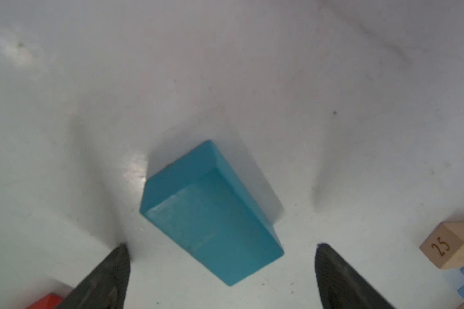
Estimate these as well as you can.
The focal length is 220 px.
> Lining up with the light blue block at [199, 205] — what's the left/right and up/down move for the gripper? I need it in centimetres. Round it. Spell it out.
zero centimetres left, three centimetres up
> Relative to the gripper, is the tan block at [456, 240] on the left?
no
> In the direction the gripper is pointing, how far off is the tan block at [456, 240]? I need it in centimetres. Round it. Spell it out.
three centimetres
